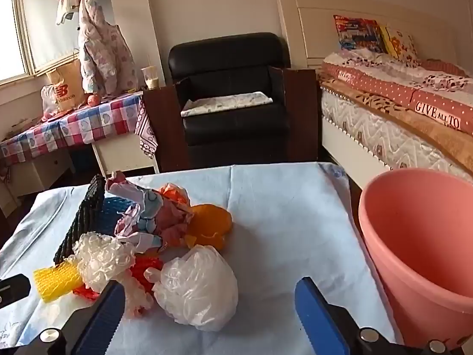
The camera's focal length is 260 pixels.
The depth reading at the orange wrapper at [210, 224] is 10.5in.
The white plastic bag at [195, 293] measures 2.4in across.
